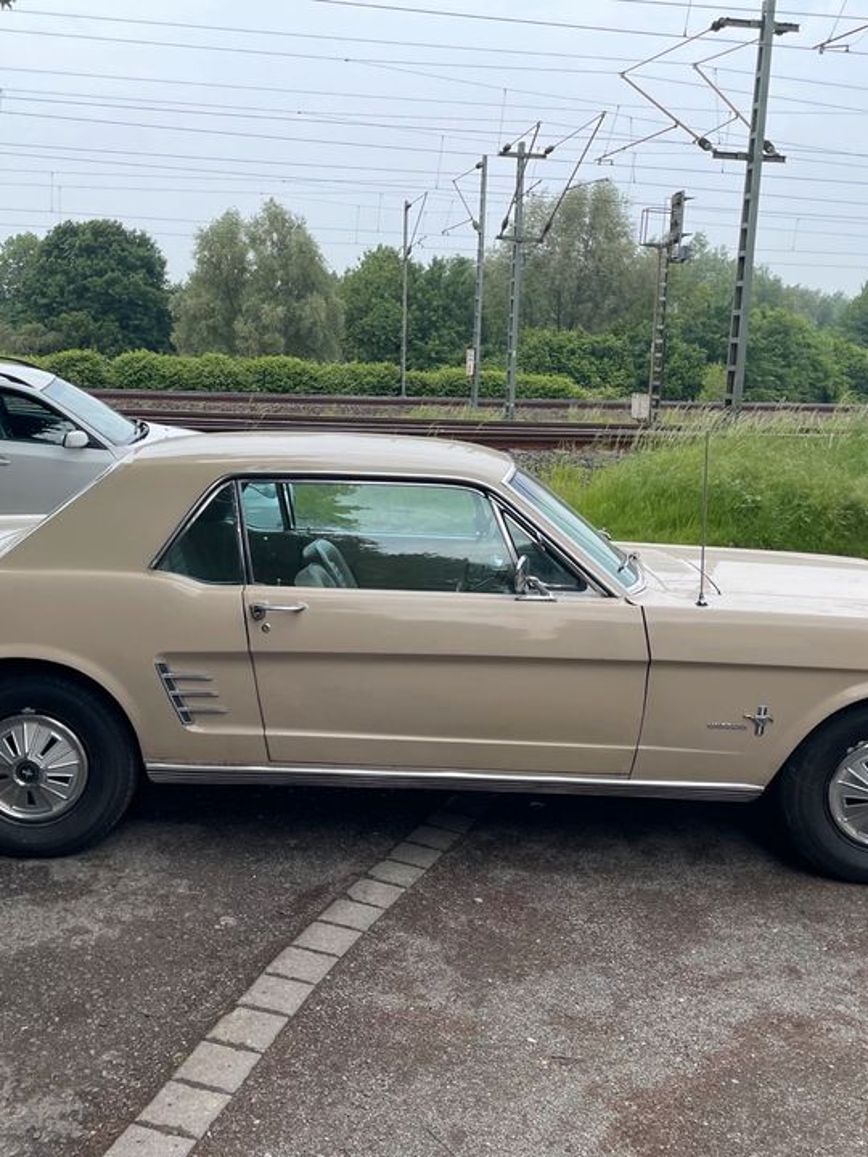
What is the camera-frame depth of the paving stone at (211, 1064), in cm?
337.9
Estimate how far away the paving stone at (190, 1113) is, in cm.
318.4
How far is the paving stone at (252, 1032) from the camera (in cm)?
356.8
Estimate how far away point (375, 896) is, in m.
4.46
